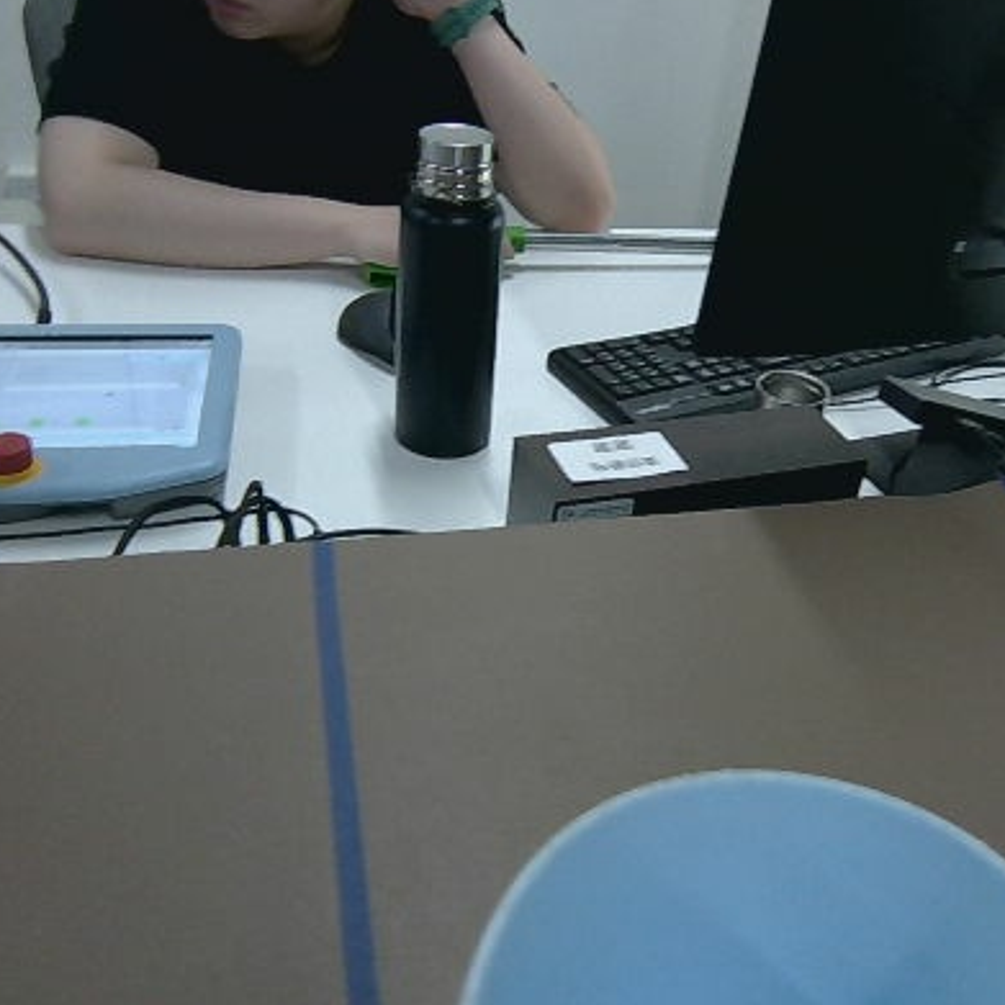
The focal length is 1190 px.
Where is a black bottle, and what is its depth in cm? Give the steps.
Location: (448, 212)
Edge pixels: (437, 456), (458, 125)
Apparent size = sqrt((458 - 437)^2 + (456 - 125)^2) = 332 px
Actual size ≈ 23.2 cm
Distance from the camera = focal length * actual size / apparent size = 1190 * 23.2 / 332 = 83.2 cm
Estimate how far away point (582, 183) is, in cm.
121.1
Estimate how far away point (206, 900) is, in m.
0.410
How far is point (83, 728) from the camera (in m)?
0.467
